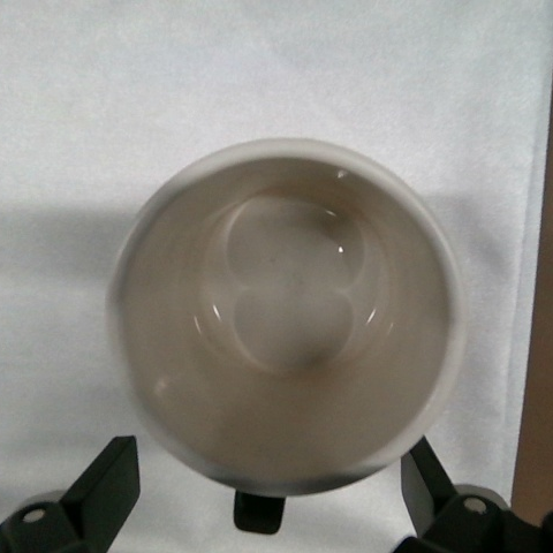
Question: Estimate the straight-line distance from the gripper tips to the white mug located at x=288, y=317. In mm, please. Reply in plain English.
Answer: Looks like 56 mm.

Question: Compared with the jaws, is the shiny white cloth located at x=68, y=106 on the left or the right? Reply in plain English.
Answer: Confirmed: left.

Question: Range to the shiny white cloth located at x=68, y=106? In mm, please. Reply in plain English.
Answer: It's about 193 mm away.

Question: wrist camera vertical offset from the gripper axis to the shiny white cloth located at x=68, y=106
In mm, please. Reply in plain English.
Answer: Around 131 mm up, I think.

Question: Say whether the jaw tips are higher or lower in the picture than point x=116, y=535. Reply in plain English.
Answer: The jaw tips are higher in the picture.

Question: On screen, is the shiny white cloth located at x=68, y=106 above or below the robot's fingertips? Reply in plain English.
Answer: In the photo, the shiny white cloth located at x=68, y=106 is above the robot's fingertips.

